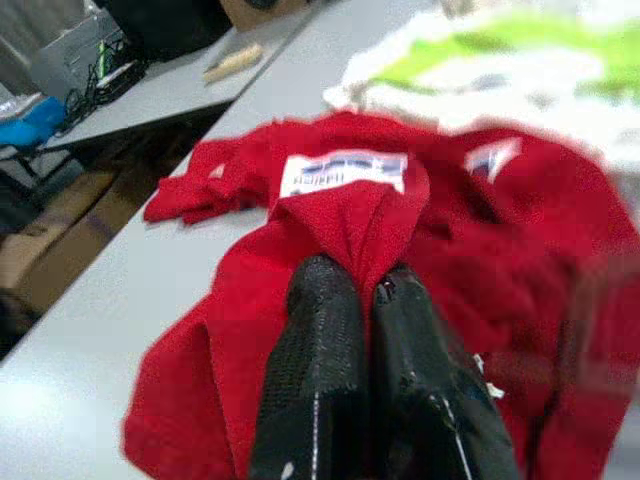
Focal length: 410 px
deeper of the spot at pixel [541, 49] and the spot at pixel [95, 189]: the spot at pixel [95, 189]
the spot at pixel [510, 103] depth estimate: 26 cm
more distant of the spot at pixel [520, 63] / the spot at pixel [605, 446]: the spot at pixel [520, 63]
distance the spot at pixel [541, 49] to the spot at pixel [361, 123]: 13 cm
